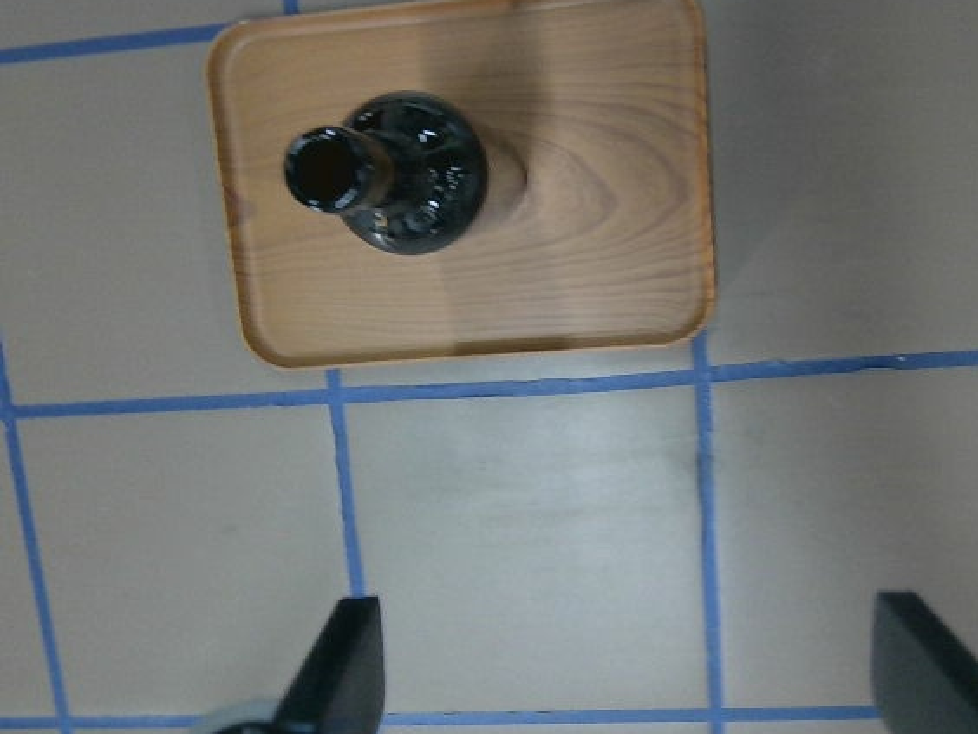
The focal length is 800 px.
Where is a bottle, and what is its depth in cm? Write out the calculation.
Position in the image: (403, 170)
Edges: (357, 109), (427, 253)
Size in pixels = √((427 − 357)² + (253 − 109)²) = 160 px
Actual size ≈ 7.6 cm
Depth = focal length × actual size / size in pixels = 800 × 7.6 / 160 = 38.0 cm
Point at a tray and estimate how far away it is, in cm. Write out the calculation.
Position in the image: (583, 75)
Edges: (225, 207), (706, 153)
Size in pixels = √((706 − 225)² + (207 − 153)²) = 484 px
Actual size ≈ 31.0 cm
Depth = focal length × actual size / size in pixels = 800 × 31.0 / 484 = 51.2 cm
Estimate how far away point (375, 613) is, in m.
0.144
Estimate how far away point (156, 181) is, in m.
0.522
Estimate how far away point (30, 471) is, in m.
0.557
